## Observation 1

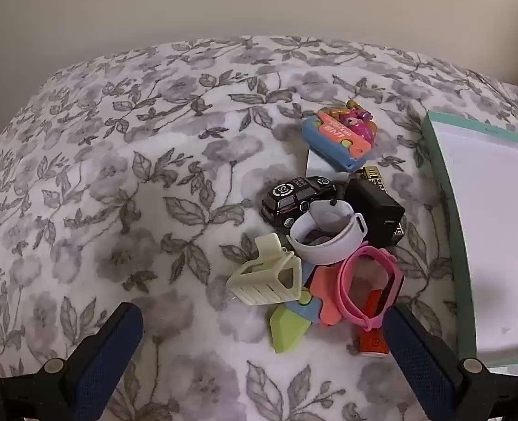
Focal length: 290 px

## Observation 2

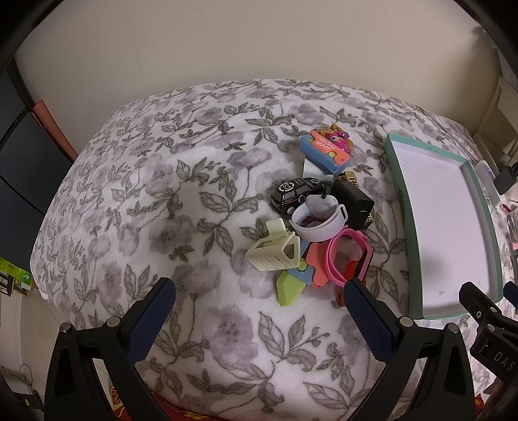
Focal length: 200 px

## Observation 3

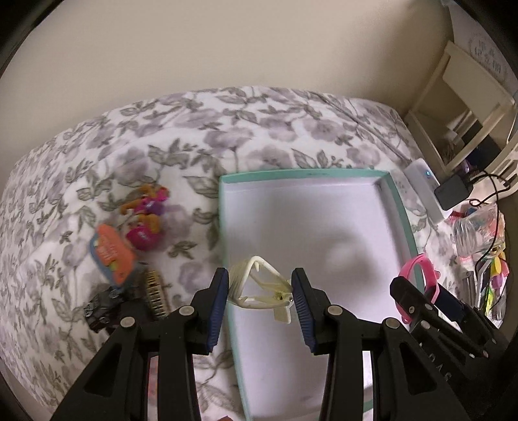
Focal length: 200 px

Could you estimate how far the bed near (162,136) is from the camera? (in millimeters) 265
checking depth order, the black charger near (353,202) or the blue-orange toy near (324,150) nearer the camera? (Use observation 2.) black charger
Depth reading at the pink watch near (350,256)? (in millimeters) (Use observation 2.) 216
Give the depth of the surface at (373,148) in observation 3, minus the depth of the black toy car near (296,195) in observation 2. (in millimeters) 54
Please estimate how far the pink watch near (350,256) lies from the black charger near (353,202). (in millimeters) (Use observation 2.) 67
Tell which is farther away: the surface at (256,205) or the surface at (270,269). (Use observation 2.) surface at (256,205)
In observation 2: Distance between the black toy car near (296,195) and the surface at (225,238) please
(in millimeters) 102
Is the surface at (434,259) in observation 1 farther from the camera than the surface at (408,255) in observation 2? Yes
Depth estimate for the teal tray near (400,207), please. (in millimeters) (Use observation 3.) 217
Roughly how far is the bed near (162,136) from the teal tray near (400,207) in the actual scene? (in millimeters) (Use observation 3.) 362
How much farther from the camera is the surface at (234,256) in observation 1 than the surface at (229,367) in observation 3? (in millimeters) 86
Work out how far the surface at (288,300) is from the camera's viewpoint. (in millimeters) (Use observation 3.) 120
